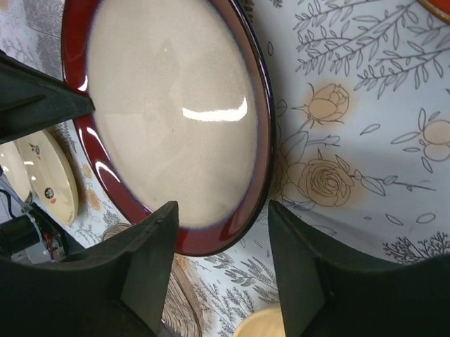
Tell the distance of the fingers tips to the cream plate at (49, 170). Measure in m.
From the end effector fingertips to the cream plate at (49, 170) it is 0.350 m.
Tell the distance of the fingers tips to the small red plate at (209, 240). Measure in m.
From the end effector fingertips to the small red plate at (209, 240) it is 0.044 m.
